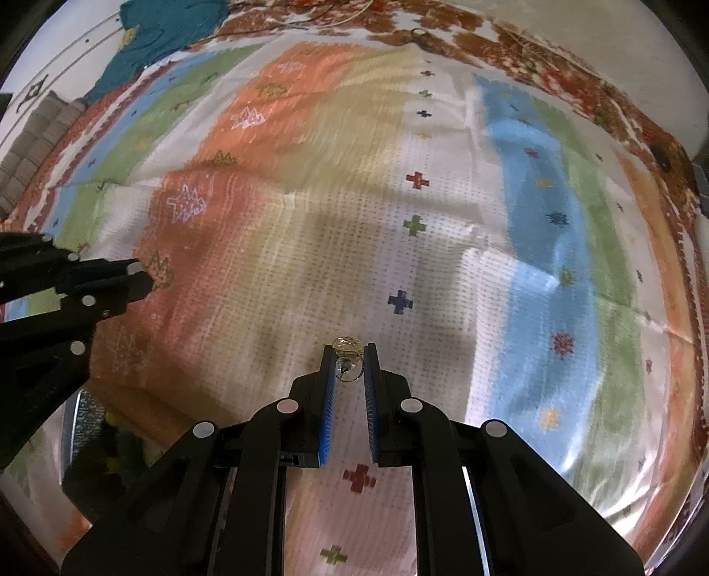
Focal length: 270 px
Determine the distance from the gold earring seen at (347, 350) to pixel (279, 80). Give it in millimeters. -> around 350 mm
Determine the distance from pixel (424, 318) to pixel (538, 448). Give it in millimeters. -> around 136 mm
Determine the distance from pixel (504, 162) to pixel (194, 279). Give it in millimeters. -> around 307 mm
